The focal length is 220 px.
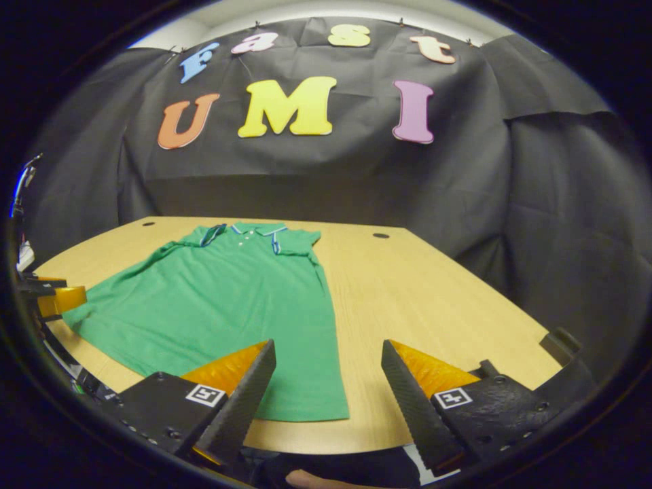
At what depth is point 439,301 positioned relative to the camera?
31.8 cm

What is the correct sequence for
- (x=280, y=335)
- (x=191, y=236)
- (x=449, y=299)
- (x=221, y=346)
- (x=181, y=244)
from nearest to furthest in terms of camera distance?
(x=221, y=346)
(x=280, y=335)
(x=449, y=299)
(x=181, y=244)
(x=191, y=236)

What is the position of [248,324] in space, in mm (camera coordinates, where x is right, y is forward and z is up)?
(-101, 251, -116)

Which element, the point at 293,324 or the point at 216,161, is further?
the point at 216,161

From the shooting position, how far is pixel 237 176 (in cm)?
70.2

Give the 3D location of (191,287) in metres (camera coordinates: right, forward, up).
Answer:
(-0.225, 0.305, -0.080)

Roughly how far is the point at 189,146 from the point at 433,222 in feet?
3.333

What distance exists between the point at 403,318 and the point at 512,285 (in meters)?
0.663

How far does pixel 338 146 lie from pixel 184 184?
61.4 cm

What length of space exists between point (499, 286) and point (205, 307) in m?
0.940

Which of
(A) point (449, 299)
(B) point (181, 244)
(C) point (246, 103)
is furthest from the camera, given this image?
(C) point (246, 103)

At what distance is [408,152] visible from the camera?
25.85 inches

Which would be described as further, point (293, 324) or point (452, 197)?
point (452, 197)

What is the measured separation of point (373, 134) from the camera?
64.0cm

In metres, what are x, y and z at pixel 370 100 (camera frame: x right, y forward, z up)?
(0.155, 0.608, 0.592)

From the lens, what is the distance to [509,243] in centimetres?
58.1

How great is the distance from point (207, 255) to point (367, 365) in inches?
15.86

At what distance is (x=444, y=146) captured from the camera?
24.41 inches

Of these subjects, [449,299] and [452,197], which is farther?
[452,197]

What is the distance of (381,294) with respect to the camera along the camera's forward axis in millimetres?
339

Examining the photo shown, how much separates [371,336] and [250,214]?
681 millimetres

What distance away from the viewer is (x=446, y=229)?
71.2 centimetres

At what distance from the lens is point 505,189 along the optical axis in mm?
578
